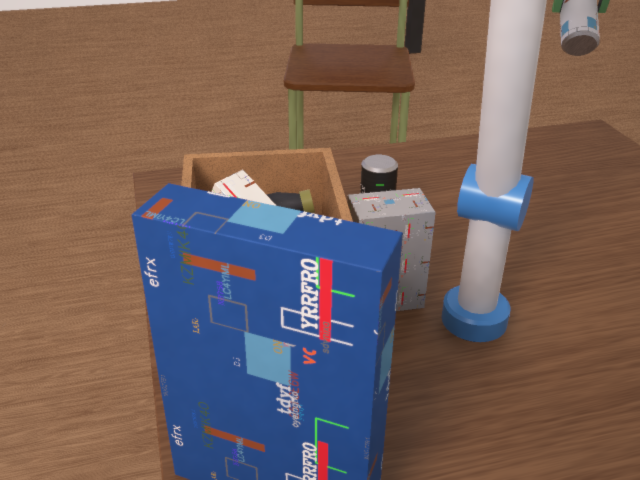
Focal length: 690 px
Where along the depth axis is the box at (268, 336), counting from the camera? ~0.55 m
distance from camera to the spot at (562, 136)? ~1.39 m
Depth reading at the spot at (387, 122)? ~3.13 m
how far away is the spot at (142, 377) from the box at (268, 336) ~1.33 m
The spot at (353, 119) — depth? ~3.16 m
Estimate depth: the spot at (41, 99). ~3.32 m
